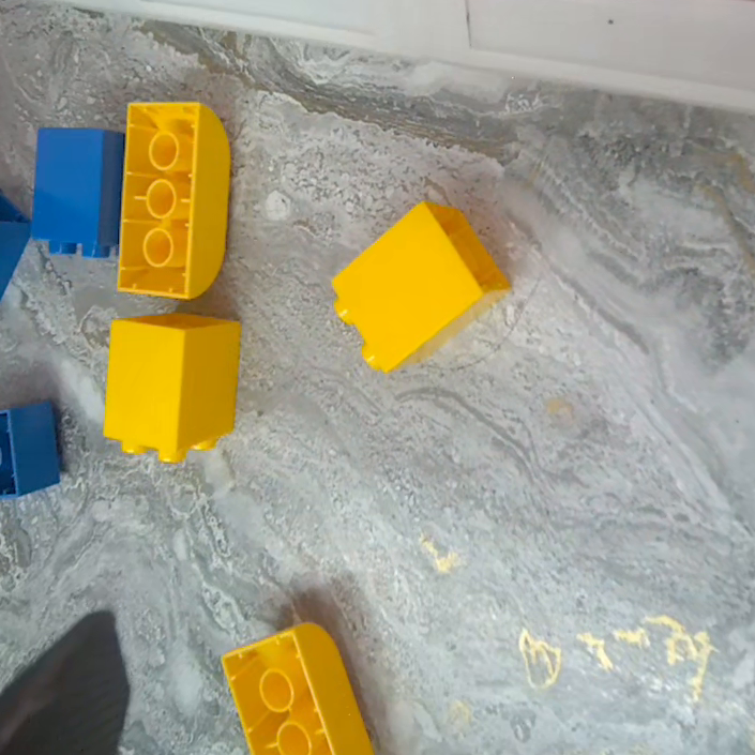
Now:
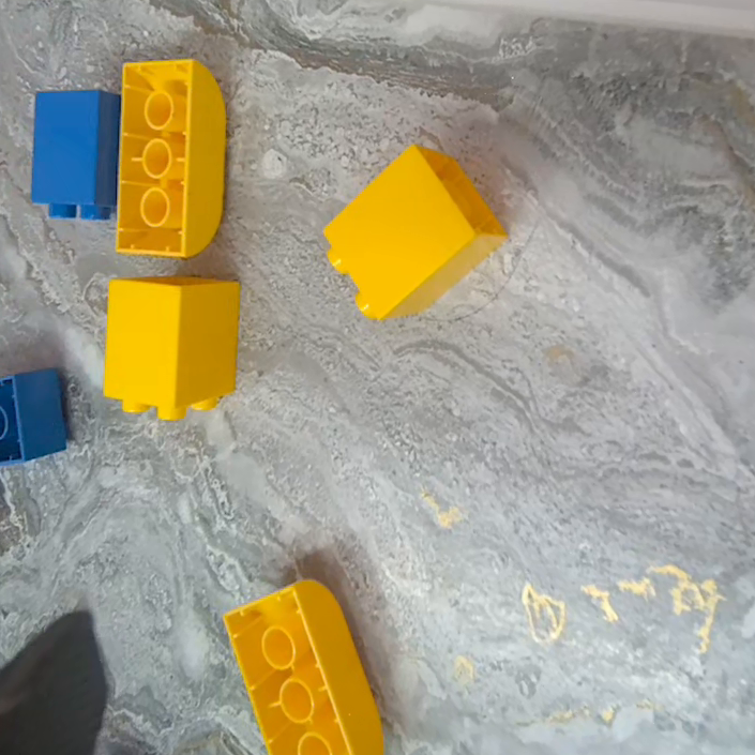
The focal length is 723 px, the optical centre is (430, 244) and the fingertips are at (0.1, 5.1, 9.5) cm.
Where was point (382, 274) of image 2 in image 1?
[390, 328]
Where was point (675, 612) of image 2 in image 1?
[668, 661]
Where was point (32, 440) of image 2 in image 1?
[27, 475]
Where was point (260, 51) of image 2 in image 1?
[266, 93]
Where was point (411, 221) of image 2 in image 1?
[419, 277]
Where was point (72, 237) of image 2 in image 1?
[69, 269]
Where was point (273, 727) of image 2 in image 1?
out of view
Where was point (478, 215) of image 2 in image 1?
[484, 271]
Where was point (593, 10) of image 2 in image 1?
[602, 80]
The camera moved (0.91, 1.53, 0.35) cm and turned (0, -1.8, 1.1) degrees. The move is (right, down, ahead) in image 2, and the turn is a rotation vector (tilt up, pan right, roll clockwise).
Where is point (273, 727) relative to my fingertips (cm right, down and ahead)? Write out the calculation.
Same point in image 1: out of view, so can't triangulate
Depth ≈ 23.8 cm
Right of the camera ≈ -5.2 cm
Down from the camera ≈ 14.9 cm
Offset = (right, down, depth) - fingertips = (-5.2, 14.9, 23.8) - (0.1, 5.1, 9.5) = (-5.3, 9.8, 14.3) cm
Would closing now pinch that exact spot? no
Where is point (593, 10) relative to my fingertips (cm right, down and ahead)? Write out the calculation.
Same point in image 1: (602, 80)
Lens distortion: small
Without the rotation = (602, 80) rotated by (0, 1.8, -1.1) degrees = (623, 75)
Disparity in y = 75 - 10 = 65 px
Pixels from centre = 75 - 244 = -169 px
Depth = (focal length · move down - pixels from centre · move ahead) / disparity = (723 · 1.53 - (-169) · 0.35) / 65 = (1106.19 - (-59.15)) / 65 = 1165.34 / 65 = 17.9 cm
Right of the camera ≈ 4.1 cm
Down from the camera ≈ -5.4 cm
Offset = (right, down, depth) - fingertips = (4.1, -5.4, 17.9) - (0.1, 5.1, 9.5) = (4.0, -10.5, 8.4) cm
Would closing now pinch that exact spot? no
